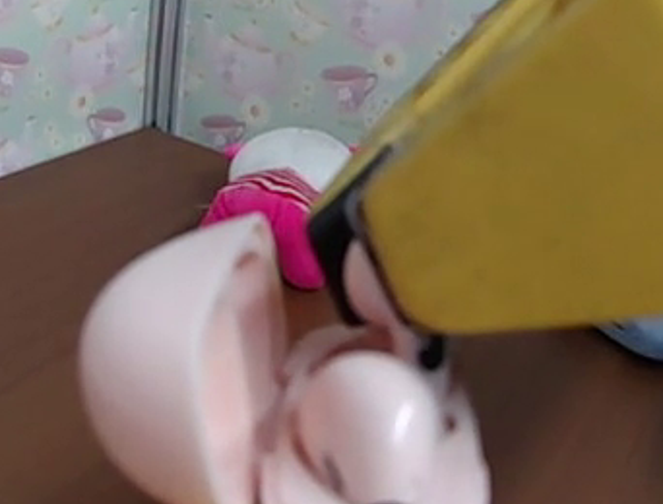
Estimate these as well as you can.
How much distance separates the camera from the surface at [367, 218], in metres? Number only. 0.075
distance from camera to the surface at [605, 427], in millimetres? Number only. 545
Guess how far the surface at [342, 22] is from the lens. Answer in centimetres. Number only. 88.1
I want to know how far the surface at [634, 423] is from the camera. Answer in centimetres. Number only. 55.3
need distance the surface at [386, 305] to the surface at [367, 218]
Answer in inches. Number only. 0.4
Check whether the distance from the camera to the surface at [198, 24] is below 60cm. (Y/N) N
